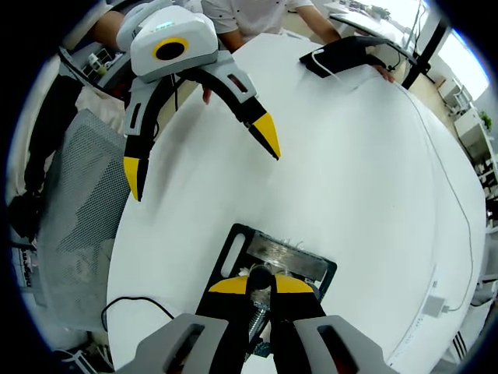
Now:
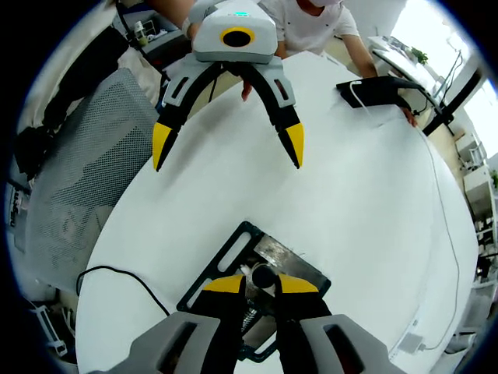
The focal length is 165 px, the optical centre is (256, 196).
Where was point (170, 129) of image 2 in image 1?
[138, 160]
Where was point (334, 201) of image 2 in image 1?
[323, 180]
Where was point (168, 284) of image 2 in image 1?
[180, 299]
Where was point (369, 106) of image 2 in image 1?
[339, 72]
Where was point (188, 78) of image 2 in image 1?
[141, 103]
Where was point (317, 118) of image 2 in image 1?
[287, 99]
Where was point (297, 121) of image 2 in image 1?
[264, 112]
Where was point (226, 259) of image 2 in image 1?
[227, 263]
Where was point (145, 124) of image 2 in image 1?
[119, 154]
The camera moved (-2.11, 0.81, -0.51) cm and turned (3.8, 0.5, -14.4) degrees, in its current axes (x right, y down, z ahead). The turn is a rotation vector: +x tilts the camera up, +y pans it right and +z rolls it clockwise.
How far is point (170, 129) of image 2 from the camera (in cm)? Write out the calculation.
In image 1: (138, 160)
Lens distortion: too large to triangulate
Depth ≈ 13.7 cm
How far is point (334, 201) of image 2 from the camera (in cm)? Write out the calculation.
In image 1: (323, 180)
Lens distortion: too large to triangulate
Depth ≈ 20.7 cm
